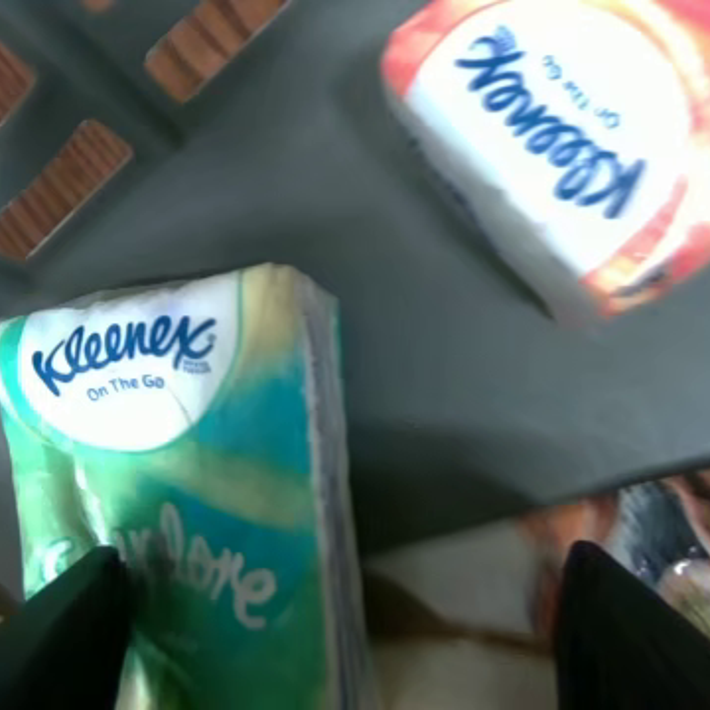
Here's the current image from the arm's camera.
**Question:** Should a rope on the orange pack be pulled leftwards to centre it in the frame?
a) no
b) yes
**Answer:** b

**Question:** Which way, left or right, is the correct direction to pan the camera to centre the orange pack?
a) left
b) right
**Answer:** b

